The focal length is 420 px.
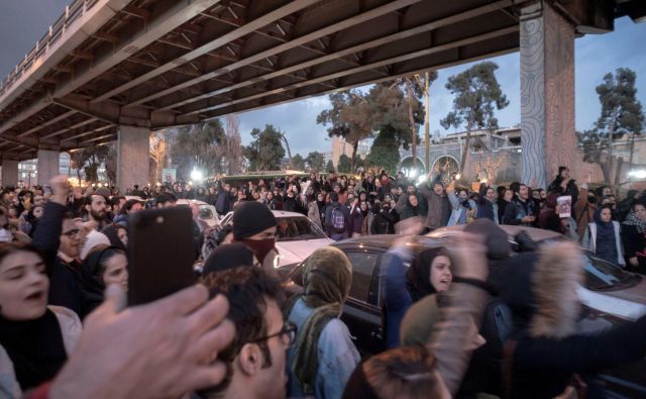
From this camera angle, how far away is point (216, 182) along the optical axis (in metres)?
31.2

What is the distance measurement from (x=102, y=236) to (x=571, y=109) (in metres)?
12.4

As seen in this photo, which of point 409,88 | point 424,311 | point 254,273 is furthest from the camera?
point 409,88

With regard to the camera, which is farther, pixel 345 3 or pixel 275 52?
pixel 275 52

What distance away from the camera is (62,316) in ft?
7.00

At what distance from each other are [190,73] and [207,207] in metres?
9.09

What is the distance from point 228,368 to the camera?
1290 mm

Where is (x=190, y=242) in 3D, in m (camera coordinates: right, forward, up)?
(-0.28, 0.87, -0.09)

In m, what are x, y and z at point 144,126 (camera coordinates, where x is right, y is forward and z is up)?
(-12.08, 28.27, 4.93)

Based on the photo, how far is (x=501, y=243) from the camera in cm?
327

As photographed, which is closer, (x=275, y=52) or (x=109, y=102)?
(x=275, y=52)

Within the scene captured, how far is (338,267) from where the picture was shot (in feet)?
8.23

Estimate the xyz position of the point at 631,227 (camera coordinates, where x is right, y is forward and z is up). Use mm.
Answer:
(5212, 7047, -478)

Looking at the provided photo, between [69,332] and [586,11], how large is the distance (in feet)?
47.9

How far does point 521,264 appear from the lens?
97.6 inches

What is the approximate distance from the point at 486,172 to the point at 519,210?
30824 millimetres

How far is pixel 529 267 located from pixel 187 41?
16394 millimetres

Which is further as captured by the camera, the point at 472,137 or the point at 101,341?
the point at 472,137

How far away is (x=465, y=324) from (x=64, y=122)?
39.3m

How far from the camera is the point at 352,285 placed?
4.47 meters

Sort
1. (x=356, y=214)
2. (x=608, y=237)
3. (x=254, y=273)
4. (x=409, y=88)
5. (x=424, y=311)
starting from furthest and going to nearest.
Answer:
(x=409, y=88) → (x=356, y=214) → (x=608, y=237) → (x=424, y=311) → (x=254, y=273)

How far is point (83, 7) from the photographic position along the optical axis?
49.2ft

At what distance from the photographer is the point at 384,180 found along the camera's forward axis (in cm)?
1506
